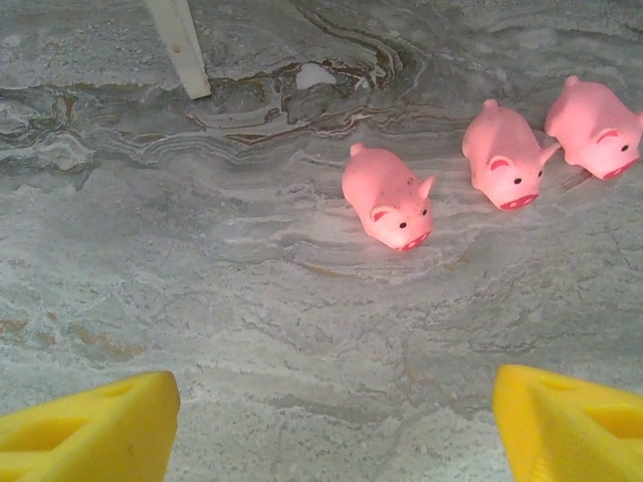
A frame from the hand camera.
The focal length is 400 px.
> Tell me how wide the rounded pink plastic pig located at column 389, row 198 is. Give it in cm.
4.4cm
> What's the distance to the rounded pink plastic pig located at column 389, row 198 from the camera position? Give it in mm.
162mm
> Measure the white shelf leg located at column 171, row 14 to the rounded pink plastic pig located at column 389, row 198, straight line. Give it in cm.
12.0cm
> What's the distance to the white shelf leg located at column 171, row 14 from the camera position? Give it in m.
0.165m
